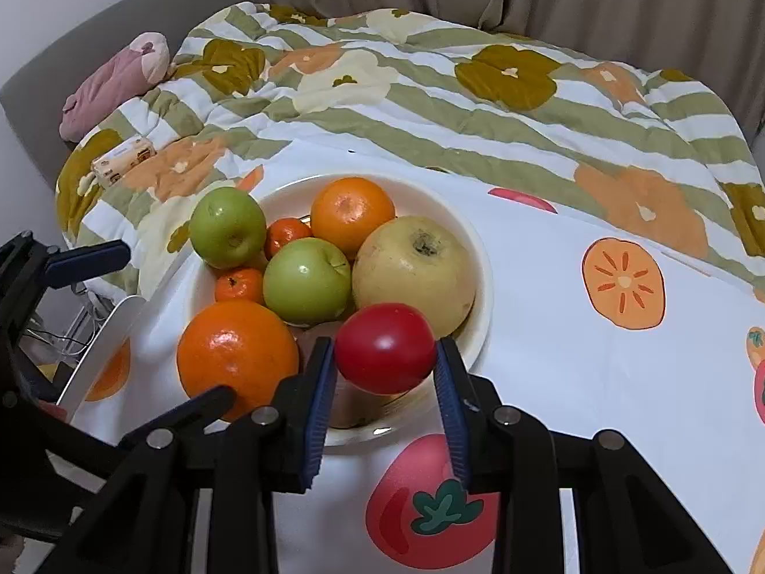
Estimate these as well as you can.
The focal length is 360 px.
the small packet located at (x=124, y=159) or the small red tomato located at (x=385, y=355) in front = small red tomato
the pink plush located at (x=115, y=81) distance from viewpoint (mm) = 668
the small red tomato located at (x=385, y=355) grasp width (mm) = 32
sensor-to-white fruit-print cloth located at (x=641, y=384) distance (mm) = 179
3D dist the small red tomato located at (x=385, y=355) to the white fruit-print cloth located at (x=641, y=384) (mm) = 197
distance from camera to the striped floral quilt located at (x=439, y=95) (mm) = 711
